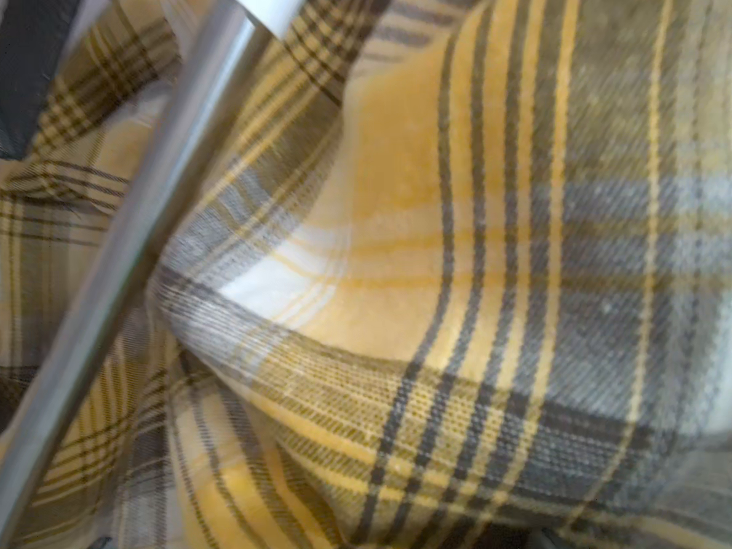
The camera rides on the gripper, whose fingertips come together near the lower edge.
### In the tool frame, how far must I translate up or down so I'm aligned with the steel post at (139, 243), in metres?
up 0.037 m

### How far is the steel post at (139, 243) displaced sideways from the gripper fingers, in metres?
left 0.073 m

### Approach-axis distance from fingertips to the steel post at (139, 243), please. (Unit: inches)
~3.8 in

